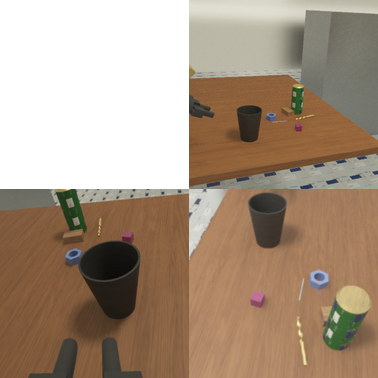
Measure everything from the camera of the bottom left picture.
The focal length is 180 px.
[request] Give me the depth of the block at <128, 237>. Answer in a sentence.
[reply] Relative to the camera, the block at <128, 237> sits at a depth of 43.5 centimetres.
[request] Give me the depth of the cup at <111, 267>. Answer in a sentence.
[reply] Relative to the camera, the cup at <111, 267> sits at a depth of 31.1 centimetres.
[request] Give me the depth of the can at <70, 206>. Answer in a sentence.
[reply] Relative to the camera, the can at <70, 206> sits at a depth of 47.2 centimetres.
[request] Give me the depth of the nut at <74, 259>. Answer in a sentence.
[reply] Relative to the camera, the nut at <74, 259> sits at a depth of 43.1 centimetres.
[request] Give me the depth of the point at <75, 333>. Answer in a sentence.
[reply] Relative to the camera, the point at <75, 333> sits at a depth of 31.2 centimetres.
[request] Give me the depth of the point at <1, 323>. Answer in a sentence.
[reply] Relative to the camera, the point at <1, 323> sits at a depth of 36.7 centimetres.
